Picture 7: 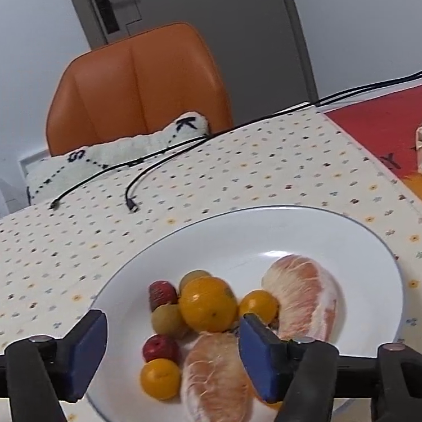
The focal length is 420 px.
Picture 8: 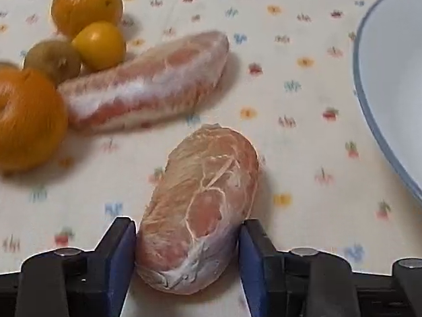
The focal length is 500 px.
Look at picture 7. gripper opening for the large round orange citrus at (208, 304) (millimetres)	37
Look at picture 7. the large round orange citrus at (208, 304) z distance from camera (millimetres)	258
